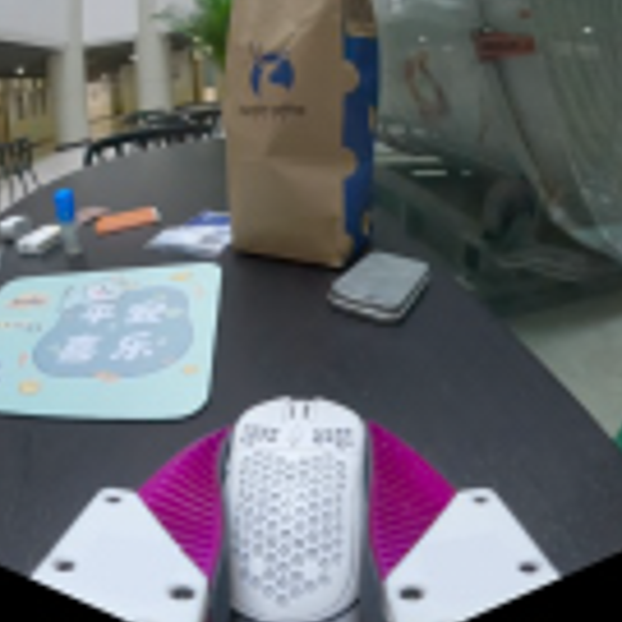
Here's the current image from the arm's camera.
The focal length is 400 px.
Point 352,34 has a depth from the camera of 29 centimetres.
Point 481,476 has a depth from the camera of 19 centimetres.
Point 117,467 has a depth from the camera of 19 centimetres.
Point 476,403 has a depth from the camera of 23 centimetres.
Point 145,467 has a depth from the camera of 19 centimetres.
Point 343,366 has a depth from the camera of 27 centimetres.
